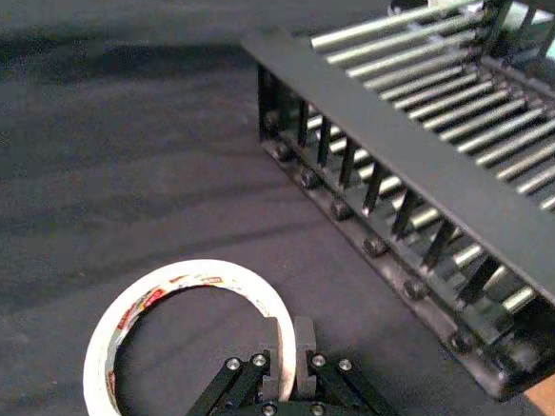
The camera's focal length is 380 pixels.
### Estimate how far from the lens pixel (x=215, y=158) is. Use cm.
28.1cm

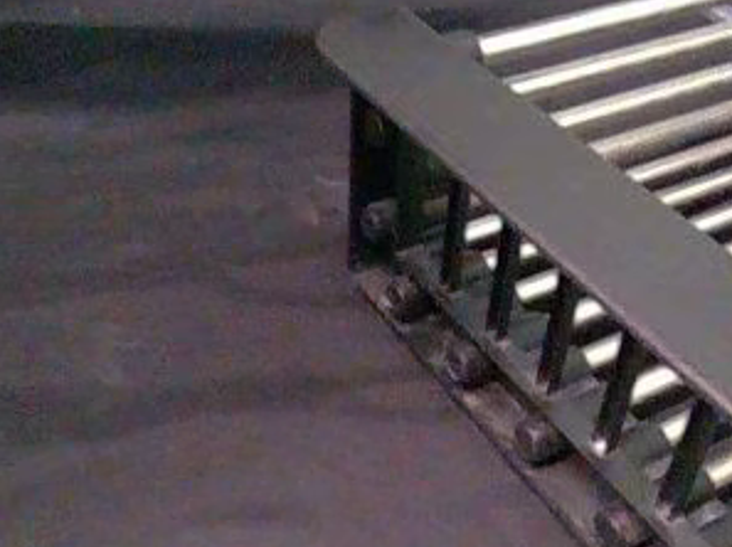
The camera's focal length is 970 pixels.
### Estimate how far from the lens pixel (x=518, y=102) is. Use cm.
22.5cm

